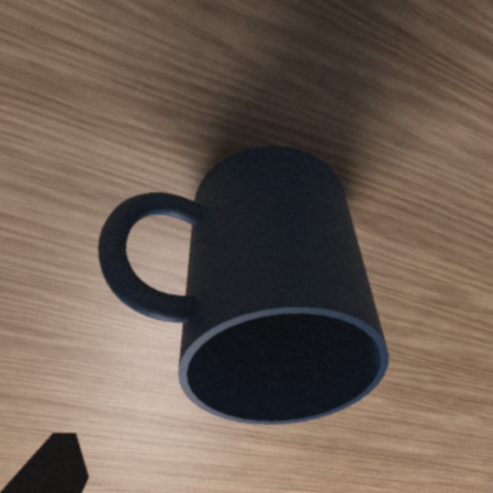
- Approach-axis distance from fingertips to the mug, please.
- 3.2 inches
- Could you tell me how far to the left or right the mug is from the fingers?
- 0.8 inches to the left
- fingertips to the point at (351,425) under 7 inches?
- no
